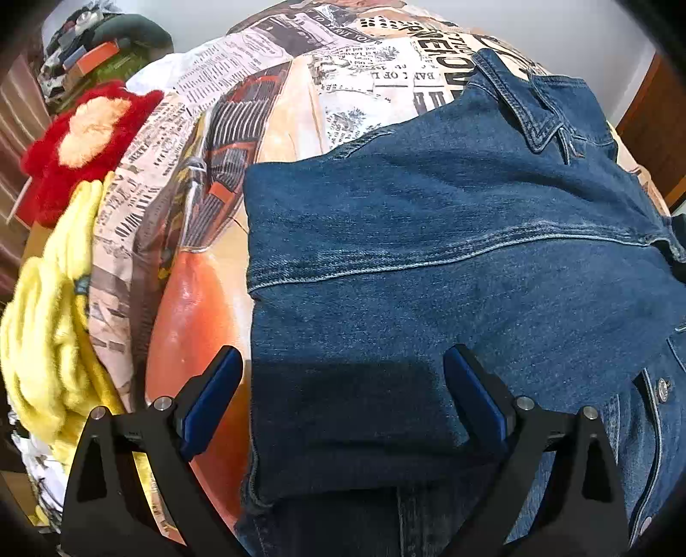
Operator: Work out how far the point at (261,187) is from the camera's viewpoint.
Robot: around 165 millimetres
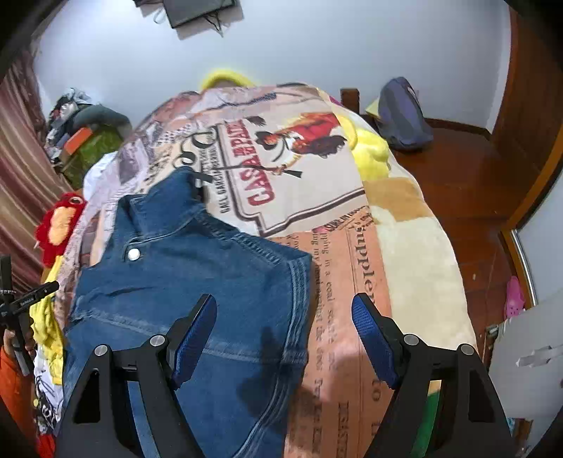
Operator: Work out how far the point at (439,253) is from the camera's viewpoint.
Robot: around 208 millimetres
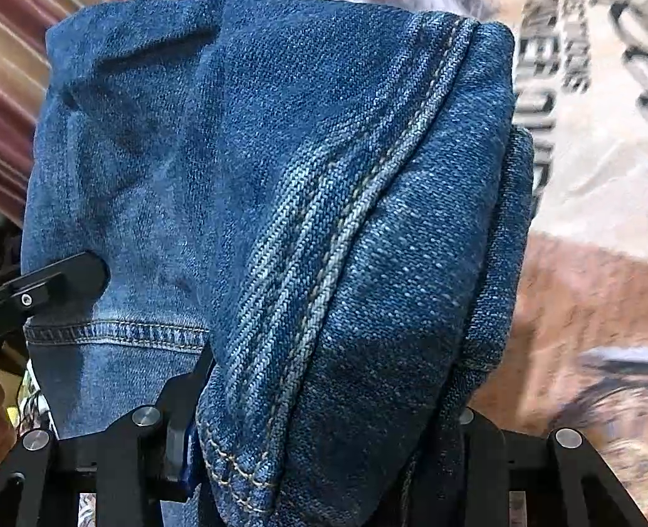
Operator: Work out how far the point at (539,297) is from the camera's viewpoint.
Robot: around 218 millimetres
